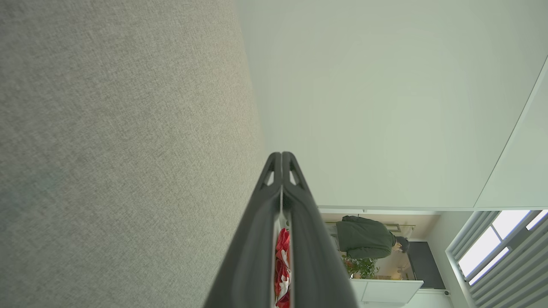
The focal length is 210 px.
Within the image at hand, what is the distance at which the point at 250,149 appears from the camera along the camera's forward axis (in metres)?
0.370

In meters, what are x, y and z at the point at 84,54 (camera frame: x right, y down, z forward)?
(-0.103, -0.051, 0.109)

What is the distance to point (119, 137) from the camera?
0.426 feet

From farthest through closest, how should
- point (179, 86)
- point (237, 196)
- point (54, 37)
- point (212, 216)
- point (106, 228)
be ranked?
point (237, 196), point (212, 216), point (179, 86), point (106, 228), point (54, 37)

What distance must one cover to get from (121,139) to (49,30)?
65mm

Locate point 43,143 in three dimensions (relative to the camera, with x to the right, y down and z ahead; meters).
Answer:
(-0.112, -0.002, 0.096)

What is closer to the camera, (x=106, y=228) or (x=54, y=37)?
(x=54, y=37)

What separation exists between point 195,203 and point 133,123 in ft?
0.316

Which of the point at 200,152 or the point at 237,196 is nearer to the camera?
the point at 200,152

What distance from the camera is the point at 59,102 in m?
0.100

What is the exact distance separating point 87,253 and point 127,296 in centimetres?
5.0

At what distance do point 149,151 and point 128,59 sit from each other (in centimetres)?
6.3

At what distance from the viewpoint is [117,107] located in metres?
0.127

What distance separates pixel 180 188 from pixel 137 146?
0.055 meters

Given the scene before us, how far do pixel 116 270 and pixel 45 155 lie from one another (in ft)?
0.287

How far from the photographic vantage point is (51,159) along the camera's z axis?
10.0cm

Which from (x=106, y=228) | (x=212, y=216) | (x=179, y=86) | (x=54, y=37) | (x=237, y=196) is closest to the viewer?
(x=54, y=37)

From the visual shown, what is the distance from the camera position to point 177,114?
0.176 metres

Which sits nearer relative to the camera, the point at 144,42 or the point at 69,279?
the point at 69,279

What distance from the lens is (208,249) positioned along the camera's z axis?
0.731ft

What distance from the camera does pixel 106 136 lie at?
123mm

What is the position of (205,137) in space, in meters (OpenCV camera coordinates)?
(-0.072, -0.012, 0.219)

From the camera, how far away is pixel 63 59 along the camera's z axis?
100 mm
